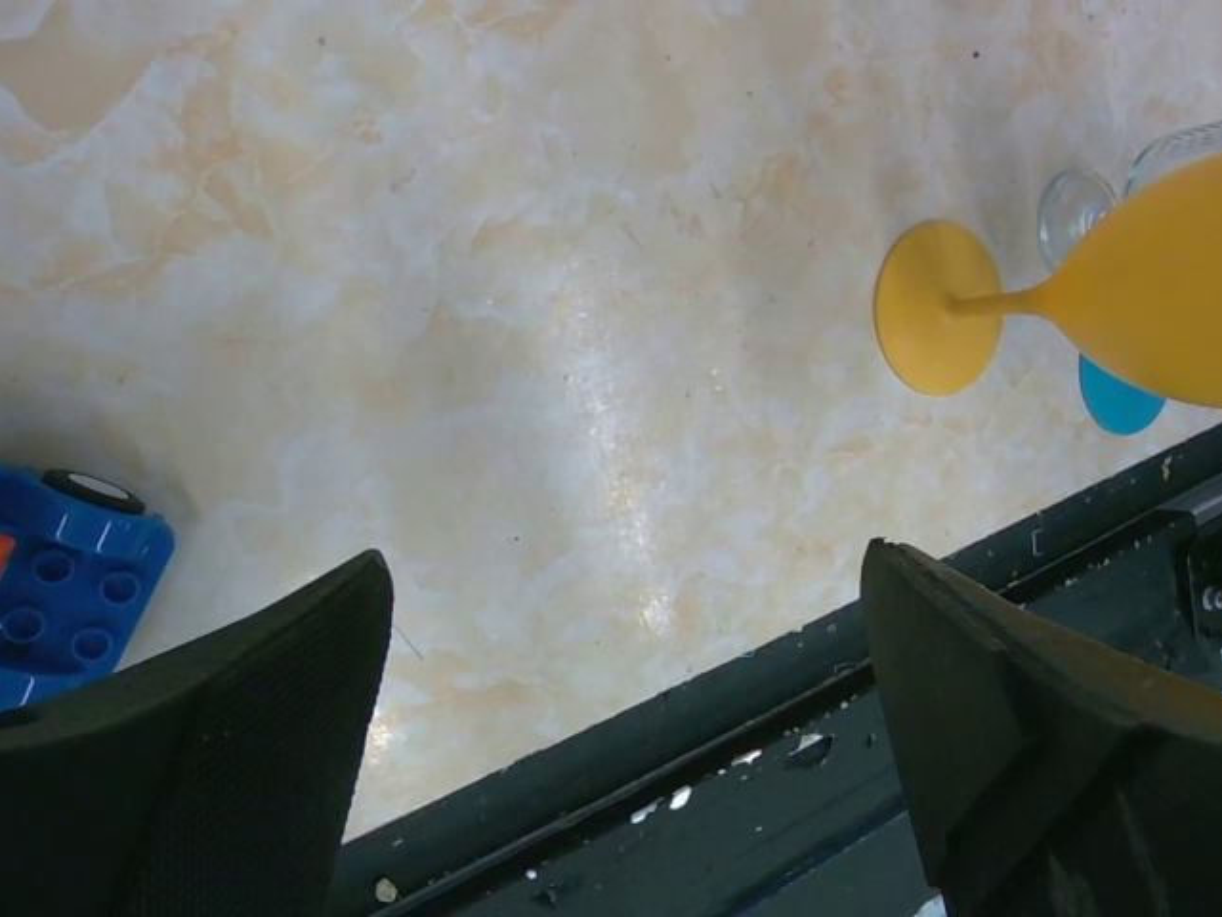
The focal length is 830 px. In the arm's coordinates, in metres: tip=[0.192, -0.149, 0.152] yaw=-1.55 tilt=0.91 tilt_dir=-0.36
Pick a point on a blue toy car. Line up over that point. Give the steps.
Blue toy car: at (92, 549)
Spot straight below the gripper: (456, 497)
Offset right in the image ≈ -0.100 m
Offset up in the image ≈ -0.007 m
Image right, in the arm's axes = (cos(yaw), sin(yaw)) = (cos(-1.55), sin(-1.55)) = (0.021, -1.000)
Image up, in the arm's axes = (-sin(yaw), cos(yaw)) = (1.000, 0.021)
Move = offset right × image right + offset up × image up = -0.100 × (0.021, -1.000) + (-0.007) × (1.000, 0.021) = (-0.009, 0.100) m
Goal = tip + move = (0.192, -0.149) + (-0.009, 0.100) = (0.183, -0.049) m
Distance to move = √((-0.009)² + 0.100²) = 0.100 m
Lined up to begin with (within 0.02 m)? 0.100 ≥ 0.02, so no
